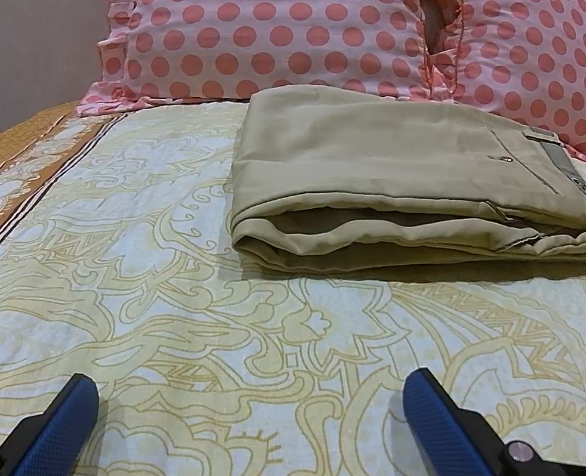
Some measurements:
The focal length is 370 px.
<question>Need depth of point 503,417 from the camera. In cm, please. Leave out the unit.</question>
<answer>10.1</answer>
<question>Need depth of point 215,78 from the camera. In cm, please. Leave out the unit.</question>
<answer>42.1</answer>
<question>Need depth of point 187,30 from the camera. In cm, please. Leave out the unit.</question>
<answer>39.1</answer>
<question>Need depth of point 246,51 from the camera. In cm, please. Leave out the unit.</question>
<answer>40.5</answer>
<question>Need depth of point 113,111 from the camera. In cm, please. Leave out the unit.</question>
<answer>41.5</answer>
